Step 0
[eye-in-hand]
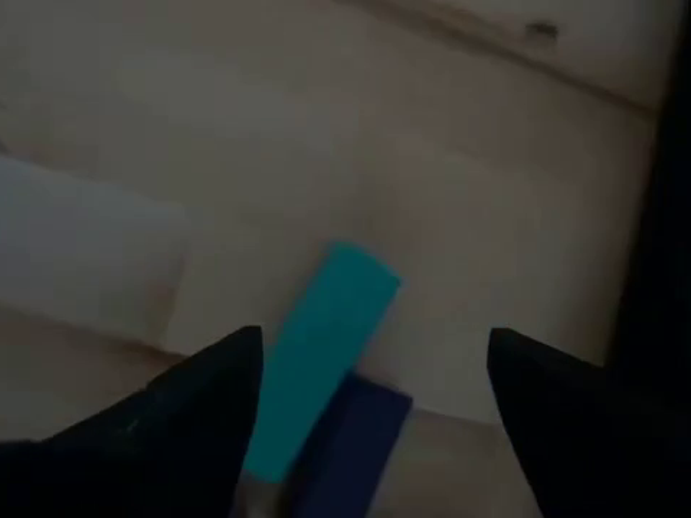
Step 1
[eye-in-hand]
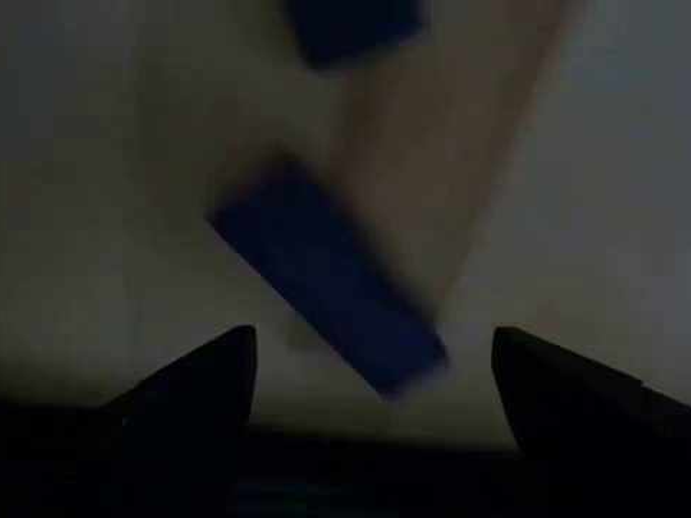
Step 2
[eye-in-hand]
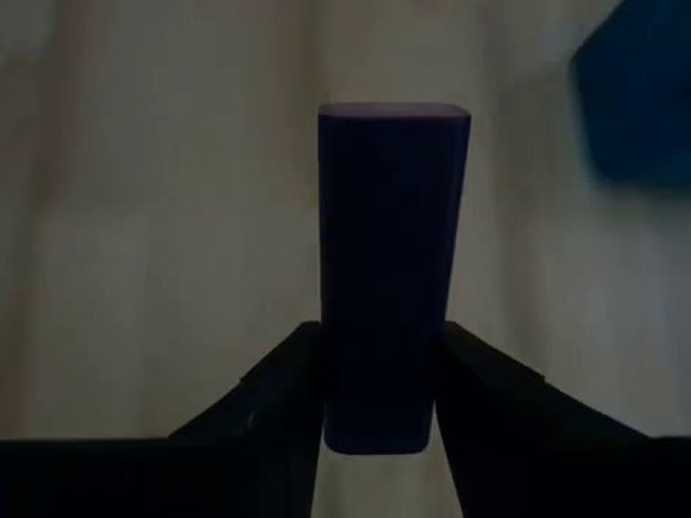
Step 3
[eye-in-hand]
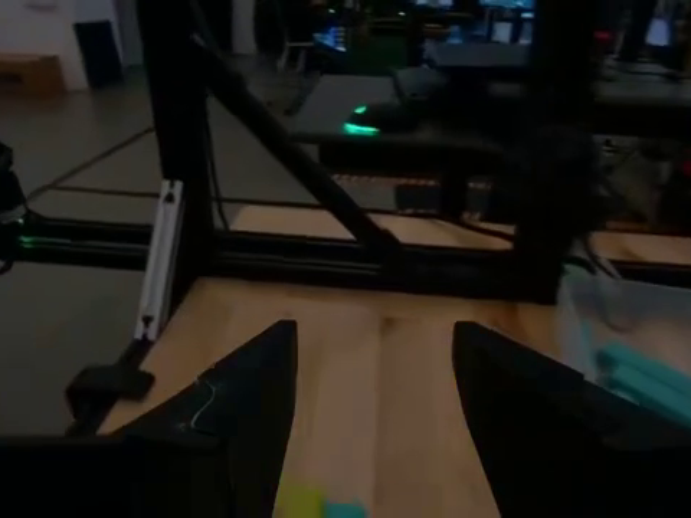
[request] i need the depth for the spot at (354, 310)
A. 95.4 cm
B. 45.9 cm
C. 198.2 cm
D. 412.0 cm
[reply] B. 45.9 cm
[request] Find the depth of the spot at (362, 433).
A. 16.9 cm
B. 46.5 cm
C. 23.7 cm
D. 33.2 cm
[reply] D. 33.2 cm
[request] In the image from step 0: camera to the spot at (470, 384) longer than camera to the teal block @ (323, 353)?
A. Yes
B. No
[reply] A. Yes
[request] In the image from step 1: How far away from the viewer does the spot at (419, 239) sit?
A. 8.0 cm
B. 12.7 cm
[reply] B. 12.7 cm
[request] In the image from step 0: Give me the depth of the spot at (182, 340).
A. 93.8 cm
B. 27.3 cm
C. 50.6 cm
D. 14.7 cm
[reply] D. 14.7 cm
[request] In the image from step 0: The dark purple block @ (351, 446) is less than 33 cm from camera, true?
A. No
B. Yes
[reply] B. Yes
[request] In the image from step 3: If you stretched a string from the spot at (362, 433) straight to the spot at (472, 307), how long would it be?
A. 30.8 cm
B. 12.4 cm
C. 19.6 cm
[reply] C. 19.6 cm
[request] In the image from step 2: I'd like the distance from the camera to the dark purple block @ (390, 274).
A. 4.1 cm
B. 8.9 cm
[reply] B. 8.9 cm
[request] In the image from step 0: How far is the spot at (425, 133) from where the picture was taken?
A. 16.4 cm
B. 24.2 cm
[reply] A. 16.4 cm
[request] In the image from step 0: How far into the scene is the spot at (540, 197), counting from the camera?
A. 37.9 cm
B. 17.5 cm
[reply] B. 17.5 cm
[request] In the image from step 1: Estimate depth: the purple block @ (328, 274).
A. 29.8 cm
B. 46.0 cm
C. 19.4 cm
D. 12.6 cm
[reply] D. 12.6 cm
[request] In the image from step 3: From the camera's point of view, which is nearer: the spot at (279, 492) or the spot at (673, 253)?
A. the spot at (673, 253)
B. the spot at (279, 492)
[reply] B. the spot at (279, 492)
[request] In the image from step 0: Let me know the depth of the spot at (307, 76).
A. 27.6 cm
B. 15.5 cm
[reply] B. 15.5 cm
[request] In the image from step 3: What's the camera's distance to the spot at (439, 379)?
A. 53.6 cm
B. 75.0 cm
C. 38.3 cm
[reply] C. 38.3 cm
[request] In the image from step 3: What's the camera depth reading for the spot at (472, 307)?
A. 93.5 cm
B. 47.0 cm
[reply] B. 47.0 cm
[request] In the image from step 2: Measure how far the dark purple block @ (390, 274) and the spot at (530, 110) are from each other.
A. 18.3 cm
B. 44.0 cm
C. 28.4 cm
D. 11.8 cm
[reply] C. 28.4 cm
